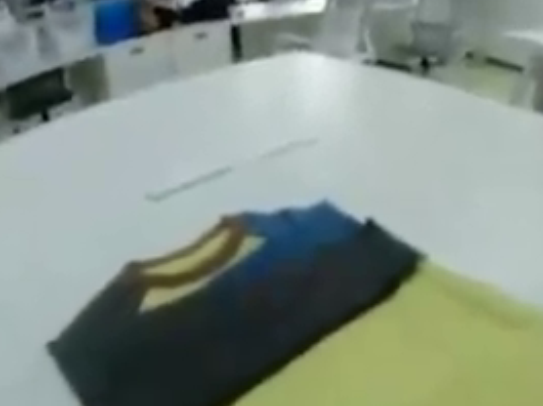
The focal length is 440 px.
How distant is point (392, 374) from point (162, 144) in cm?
57.0

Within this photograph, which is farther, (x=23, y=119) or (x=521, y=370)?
(x=23, y=119)

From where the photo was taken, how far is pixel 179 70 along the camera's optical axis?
2.457m

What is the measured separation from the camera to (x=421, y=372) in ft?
0.939

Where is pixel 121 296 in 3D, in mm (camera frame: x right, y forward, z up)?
(-146, 393, -85)

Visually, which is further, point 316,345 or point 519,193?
point 519,193

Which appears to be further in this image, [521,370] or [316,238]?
[316,238]

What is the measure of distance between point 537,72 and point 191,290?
231.5 cm

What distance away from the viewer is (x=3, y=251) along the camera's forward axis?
49.5cm

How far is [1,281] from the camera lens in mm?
438

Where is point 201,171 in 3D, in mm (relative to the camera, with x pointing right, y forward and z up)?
(-101, 624, 47)

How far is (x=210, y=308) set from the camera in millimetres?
367

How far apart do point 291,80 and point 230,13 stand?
192.1 cm

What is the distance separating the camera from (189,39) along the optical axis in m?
2.429

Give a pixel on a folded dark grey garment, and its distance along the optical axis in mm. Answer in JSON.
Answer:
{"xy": [232, 310], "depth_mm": 362}

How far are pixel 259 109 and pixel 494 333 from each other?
0.652 meters

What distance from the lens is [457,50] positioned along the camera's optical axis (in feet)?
11.311

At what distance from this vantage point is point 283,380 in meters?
0.296
